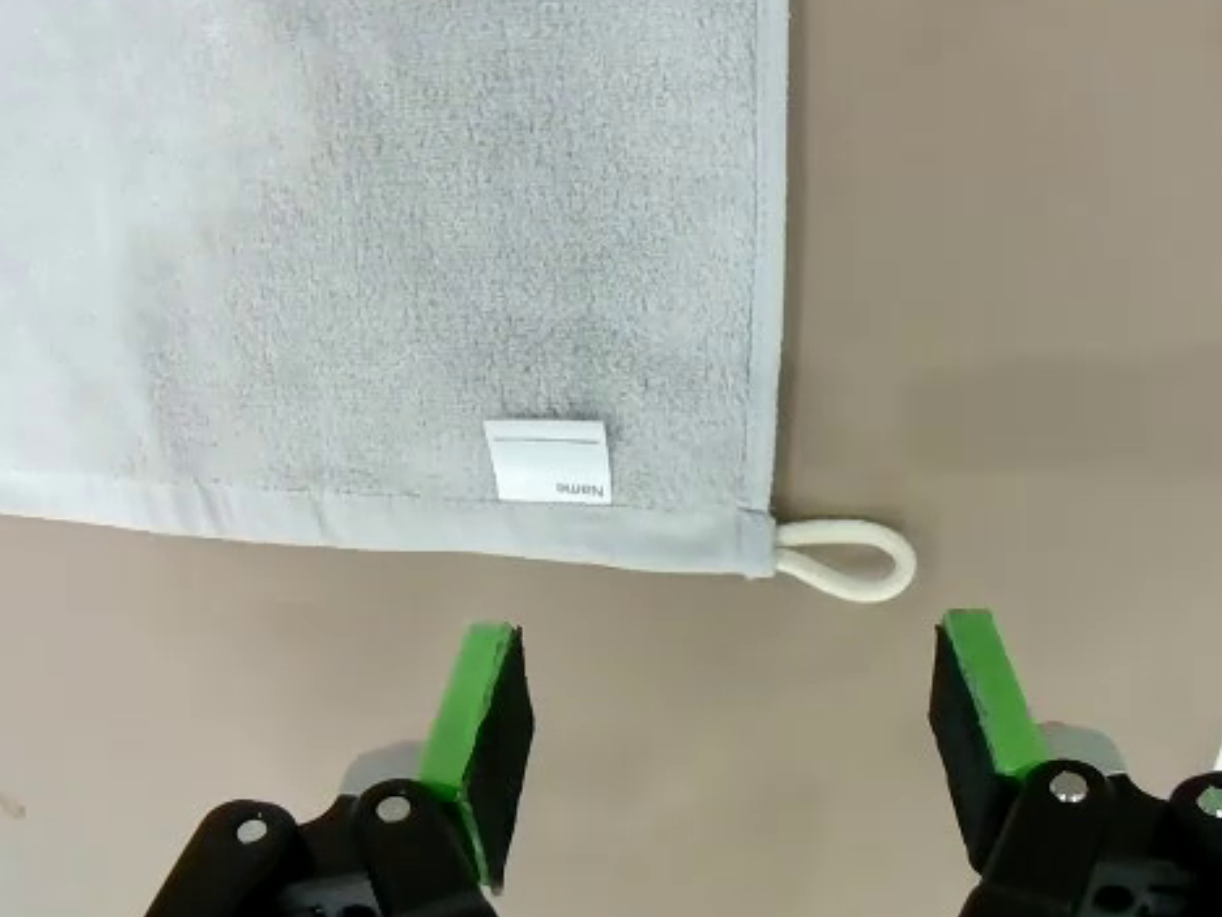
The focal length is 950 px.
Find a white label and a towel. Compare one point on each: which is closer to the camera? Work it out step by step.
White label: at (552, 461), depth: about 24.3 cm
Towel: at (343, 95), depth: about 21.6 cm
Depths: 21.6 < 24.3
Closer to the camera: towel
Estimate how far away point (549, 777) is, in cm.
27.8
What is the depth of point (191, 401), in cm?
24.6
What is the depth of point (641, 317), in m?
0.230
